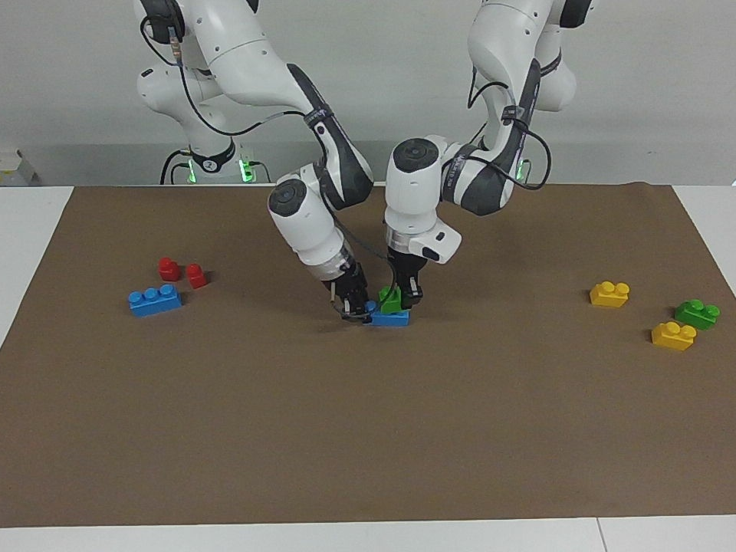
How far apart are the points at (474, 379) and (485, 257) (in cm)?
31.0
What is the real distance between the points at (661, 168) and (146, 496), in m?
2.319
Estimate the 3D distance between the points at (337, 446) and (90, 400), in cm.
48.0
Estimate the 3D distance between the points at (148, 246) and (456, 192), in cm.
75.0
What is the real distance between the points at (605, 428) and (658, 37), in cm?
143.6
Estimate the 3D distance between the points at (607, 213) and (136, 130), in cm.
166.7
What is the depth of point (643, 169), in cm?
210.4
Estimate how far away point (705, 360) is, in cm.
96.7
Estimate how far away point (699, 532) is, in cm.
78.6
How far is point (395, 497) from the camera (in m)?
0.806
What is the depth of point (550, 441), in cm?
86.5
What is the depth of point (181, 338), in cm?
97.4
